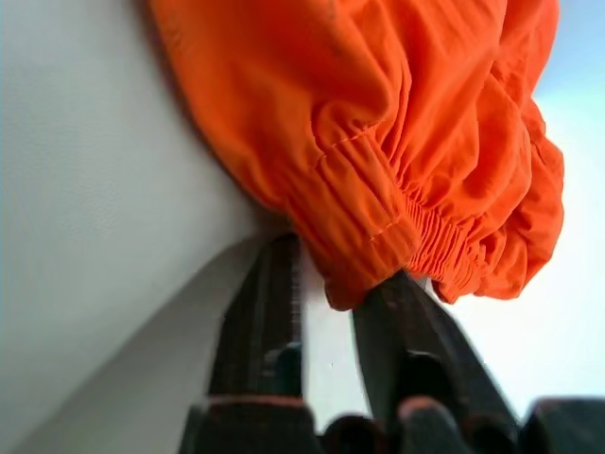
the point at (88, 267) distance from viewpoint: 7.5 cm
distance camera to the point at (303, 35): 7.2 cm
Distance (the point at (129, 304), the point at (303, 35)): 6.7 cm
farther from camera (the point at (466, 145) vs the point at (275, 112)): the point at (466, 145)
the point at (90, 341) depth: 7.6 cm
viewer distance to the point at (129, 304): 8.1 cm
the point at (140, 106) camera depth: 6.9 cm
